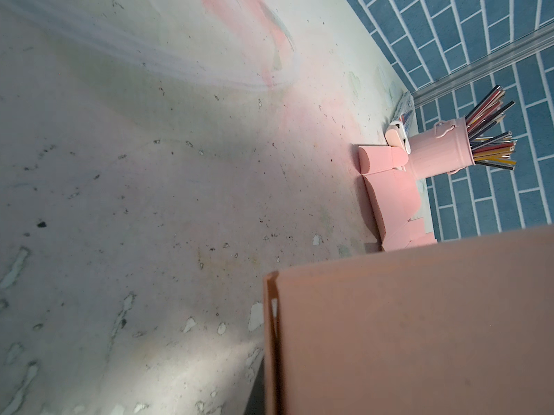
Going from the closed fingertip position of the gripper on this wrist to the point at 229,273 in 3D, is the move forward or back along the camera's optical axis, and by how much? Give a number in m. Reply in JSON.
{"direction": "forward", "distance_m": 0.077}

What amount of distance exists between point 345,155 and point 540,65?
635 millimetres

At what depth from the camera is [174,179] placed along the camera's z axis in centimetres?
15.4

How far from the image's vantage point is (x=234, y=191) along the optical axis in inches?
7.28

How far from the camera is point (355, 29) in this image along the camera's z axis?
1.473ft

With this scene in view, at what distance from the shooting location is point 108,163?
130mm

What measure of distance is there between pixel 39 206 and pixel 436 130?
1.892ft

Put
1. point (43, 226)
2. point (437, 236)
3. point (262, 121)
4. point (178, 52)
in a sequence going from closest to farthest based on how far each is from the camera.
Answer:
point (43, 226) → point (178, 52) → point (262, 121) → point (437, 236)

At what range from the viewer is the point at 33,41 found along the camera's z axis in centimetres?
12.1

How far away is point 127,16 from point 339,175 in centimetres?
24.3

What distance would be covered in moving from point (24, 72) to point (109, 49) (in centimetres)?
4.4

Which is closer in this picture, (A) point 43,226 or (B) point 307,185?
(A) point 43,226

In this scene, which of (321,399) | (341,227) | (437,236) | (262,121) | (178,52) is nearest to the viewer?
(321,399)

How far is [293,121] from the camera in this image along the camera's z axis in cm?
25.8

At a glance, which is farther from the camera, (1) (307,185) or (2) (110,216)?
(1) (307,185)

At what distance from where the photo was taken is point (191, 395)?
0.434 feet

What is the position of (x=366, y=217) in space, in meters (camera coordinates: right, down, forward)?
(0.132, 0.016, 0.343)

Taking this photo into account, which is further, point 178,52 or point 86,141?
point 178,52

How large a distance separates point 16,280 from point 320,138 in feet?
0.897

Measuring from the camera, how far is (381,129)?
1.499 feet

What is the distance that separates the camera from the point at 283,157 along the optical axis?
0.770 feet

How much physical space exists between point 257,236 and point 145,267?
85 mm

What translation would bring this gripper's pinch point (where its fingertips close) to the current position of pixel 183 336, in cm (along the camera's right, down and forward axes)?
(-5.7, 1.5, 4.7)

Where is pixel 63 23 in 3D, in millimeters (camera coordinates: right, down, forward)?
(-111, -89, 131)

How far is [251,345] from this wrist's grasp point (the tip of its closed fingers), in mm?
89

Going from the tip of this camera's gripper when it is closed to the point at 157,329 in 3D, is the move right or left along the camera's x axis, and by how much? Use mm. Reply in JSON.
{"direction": "left", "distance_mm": 68}

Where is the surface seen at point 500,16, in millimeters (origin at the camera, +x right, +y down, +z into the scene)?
(482, -383, 532)
